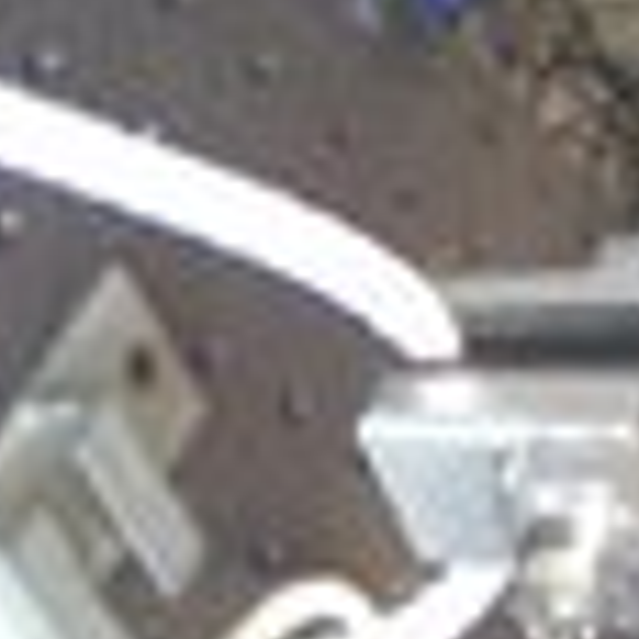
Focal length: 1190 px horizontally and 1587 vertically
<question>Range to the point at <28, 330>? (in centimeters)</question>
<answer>~20.4 centimeters.</answer>
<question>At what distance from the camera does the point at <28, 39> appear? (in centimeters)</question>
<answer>~20.8 centimeters.</answer>
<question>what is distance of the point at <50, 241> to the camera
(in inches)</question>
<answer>~8.2 inches.</answer>
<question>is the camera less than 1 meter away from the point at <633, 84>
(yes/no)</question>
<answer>No.</answer>
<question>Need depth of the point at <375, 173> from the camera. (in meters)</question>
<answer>~0.269 meters.</answer>
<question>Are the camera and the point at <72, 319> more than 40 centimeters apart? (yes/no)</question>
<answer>No.</answer>
